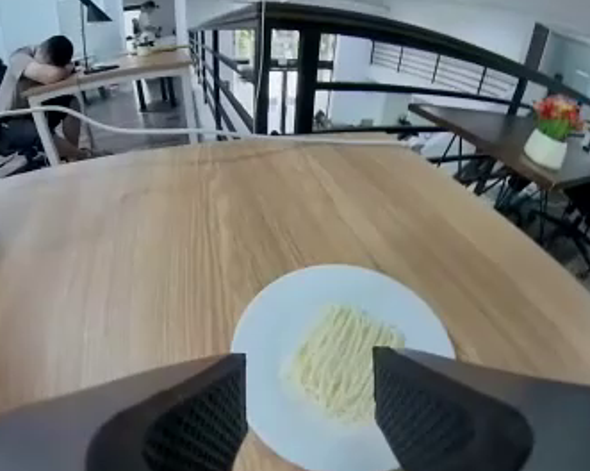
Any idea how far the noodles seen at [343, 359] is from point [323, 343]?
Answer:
1.8 cm
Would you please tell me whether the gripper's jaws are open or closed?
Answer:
The gripper's jaws are open, with a gap between them.
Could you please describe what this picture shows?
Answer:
A gripper is held over a white plate of pale noodles on a wooden table, with black railings, other tables, a vase of colourful flowers and a person resting their head on a desk in the background.
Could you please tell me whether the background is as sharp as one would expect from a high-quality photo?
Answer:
No, the background looks soft and lacks fine detail.
